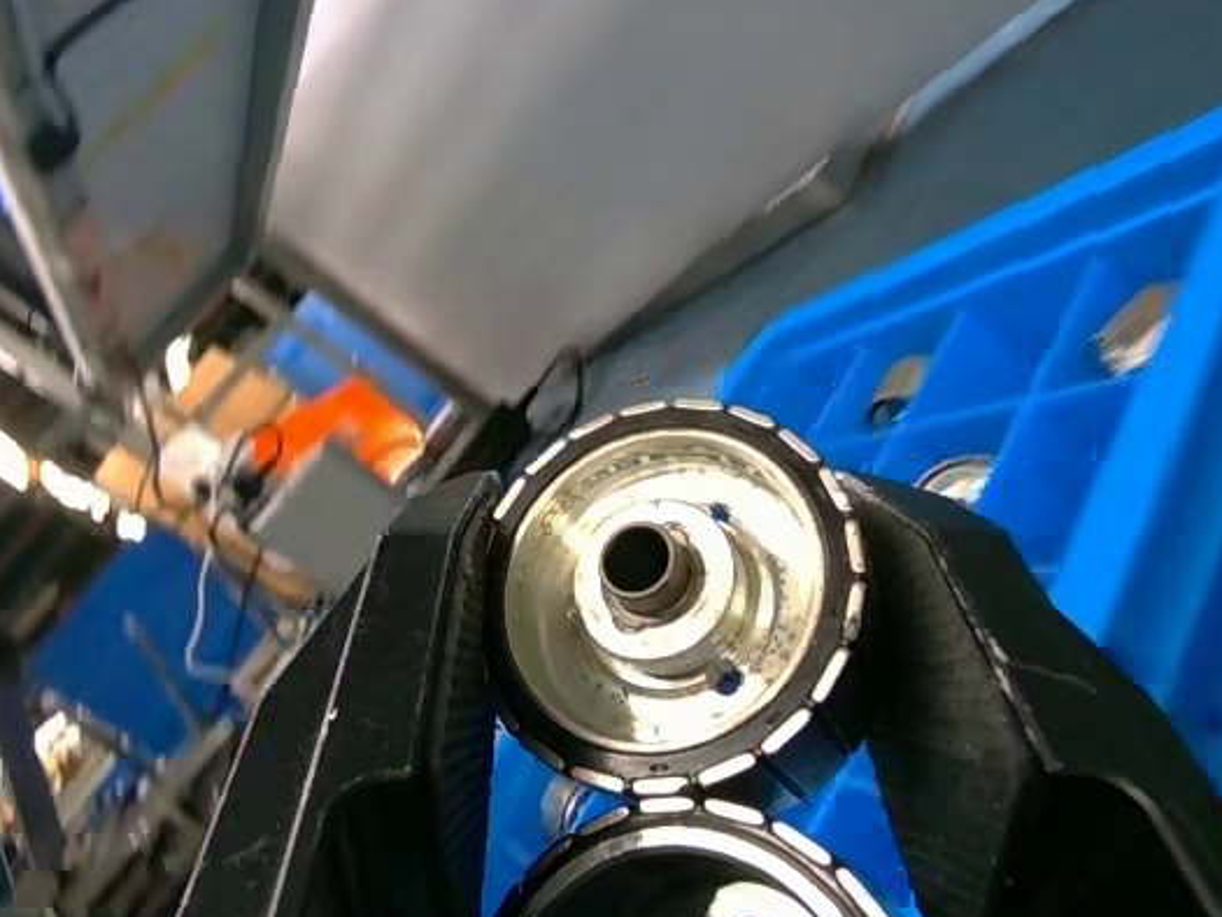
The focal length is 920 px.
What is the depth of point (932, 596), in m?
0.074
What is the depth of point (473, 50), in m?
0.785
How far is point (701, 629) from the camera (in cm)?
8.0
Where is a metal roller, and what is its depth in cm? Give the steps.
Position in the image: (680, 622)
Opposite edges: (671, 794), (692, 401)
Size in pixels = sqrt((692 - 671)^2 + (794 - 401)^2) = 394 px
Actual size: about 3.8 cm
Distance = focal length * actual size / size in pixels = 920 * 3.8 / 394 = 8.9 cm
